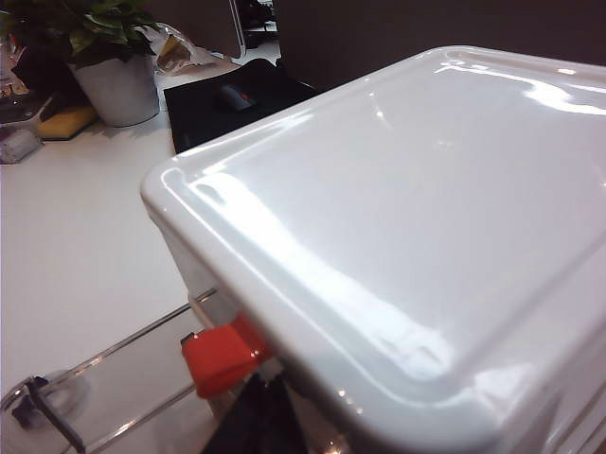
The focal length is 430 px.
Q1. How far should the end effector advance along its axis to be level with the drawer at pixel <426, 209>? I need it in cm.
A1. 3.9

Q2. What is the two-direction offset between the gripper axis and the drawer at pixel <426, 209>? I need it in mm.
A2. right by 40, up by 25

